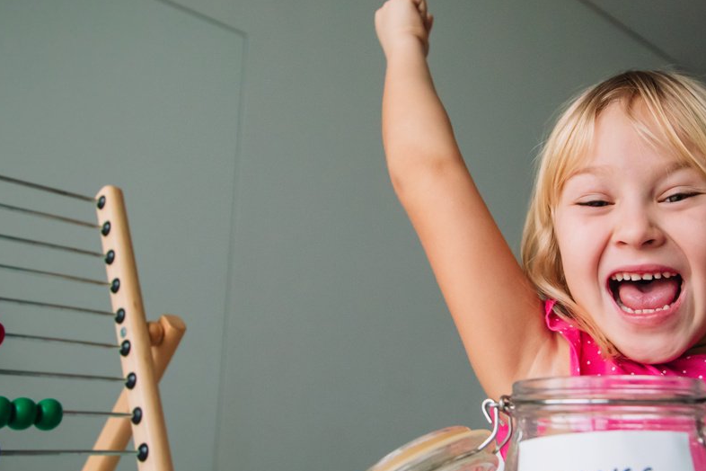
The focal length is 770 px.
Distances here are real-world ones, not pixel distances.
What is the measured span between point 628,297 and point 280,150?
1.62 meters

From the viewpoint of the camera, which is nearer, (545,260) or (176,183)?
(545,260)

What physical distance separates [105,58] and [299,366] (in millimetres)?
915

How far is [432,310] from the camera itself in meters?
2.56

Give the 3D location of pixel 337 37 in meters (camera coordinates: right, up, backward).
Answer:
(-0.05, 0.63, -2.49)

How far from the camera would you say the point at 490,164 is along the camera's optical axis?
296 centimetres

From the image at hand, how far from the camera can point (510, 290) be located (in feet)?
2.42

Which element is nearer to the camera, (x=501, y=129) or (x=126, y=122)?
(x=126, y=122)

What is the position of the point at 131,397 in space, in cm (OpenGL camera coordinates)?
(-24, -18, -87)

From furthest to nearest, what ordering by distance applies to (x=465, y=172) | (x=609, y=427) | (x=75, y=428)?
(x=75, y=428)
(x=465, y=172)
(x=609, y=427)

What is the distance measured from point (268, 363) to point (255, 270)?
25 centimetres

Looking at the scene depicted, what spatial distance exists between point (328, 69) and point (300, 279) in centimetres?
69

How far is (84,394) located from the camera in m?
1.70

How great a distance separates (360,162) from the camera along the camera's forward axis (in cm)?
245

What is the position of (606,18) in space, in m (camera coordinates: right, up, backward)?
(1.26, 1.09, -3.73)

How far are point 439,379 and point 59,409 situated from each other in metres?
1.75

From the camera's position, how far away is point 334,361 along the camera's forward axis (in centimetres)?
223

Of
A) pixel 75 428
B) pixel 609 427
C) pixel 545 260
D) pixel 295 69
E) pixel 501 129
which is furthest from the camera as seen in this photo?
pixel 501 129

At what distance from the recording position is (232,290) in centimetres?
203

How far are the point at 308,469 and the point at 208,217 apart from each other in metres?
0.72

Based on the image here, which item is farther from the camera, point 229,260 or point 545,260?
point 229,260

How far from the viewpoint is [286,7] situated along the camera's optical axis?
2365mm

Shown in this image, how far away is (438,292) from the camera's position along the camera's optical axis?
2567 mm
